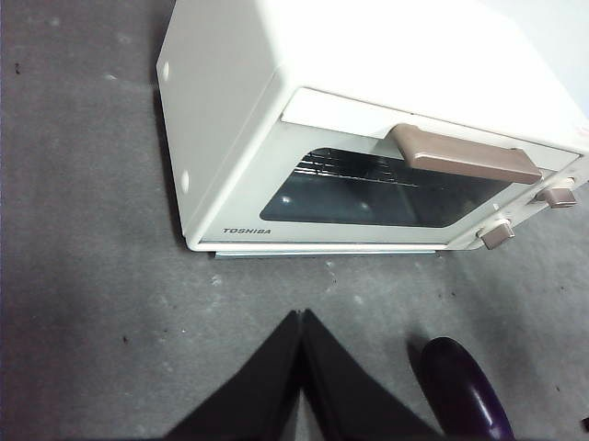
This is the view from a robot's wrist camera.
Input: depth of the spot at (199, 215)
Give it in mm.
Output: Roughly 300 mm
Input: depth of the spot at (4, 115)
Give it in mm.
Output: Roughly 340 mm
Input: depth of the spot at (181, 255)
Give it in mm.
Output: Roughly 348 mm
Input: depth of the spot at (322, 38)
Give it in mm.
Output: Roughly 228 mm
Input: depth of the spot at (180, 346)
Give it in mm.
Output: Roughly 307 mm
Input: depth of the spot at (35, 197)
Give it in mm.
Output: Roughly 315 mm
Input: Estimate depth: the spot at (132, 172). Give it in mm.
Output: Roughly 370 mm
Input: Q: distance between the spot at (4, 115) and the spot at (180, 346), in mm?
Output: Roughly 237 mm
